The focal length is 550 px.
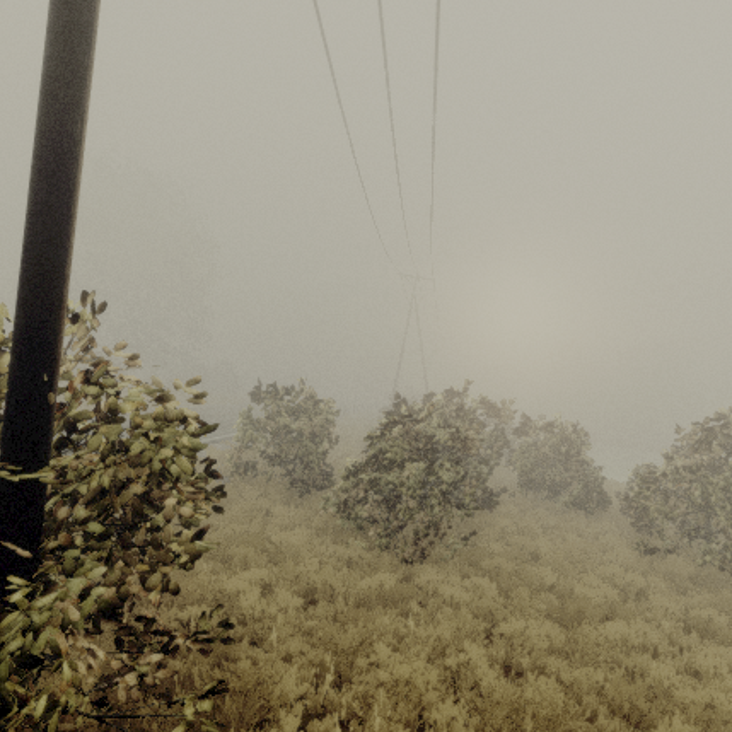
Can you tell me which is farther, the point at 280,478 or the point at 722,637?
the point at 280,478

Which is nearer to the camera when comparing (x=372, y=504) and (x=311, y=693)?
(x=311, y=693)

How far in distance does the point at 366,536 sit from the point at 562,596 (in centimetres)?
402

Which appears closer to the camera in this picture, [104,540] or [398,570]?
[104,540]

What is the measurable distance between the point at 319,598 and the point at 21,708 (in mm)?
5014

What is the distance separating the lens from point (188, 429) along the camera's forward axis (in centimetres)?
415

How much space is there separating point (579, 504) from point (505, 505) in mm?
2521

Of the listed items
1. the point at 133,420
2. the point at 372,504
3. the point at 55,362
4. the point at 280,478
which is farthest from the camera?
the point at 280,478

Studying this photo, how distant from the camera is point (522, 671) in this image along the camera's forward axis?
6.81 m

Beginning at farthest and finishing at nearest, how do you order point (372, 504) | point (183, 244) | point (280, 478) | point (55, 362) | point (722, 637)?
point (183, 244)
point (280, 478)
point (372, 504)
point (722, 637)
point (55, 362)

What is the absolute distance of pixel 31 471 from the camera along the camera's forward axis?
11.1 feet

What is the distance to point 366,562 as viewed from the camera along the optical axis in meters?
9.68

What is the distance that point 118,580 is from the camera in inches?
175

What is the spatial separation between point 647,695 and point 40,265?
295 inches

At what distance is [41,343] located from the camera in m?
3.39

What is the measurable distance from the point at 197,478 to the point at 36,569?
5.63 ft

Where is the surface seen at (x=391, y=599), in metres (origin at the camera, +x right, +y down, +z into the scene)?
(0.39, 3.55, 7.82)

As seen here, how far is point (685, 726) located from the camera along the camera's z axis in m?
4.84

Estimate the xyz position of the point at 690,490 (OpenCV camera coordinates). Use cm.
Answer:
(730, 286, 1183)

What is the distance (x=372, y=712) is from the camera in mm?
5017

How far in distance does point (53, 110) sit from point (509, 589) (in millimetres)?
8743
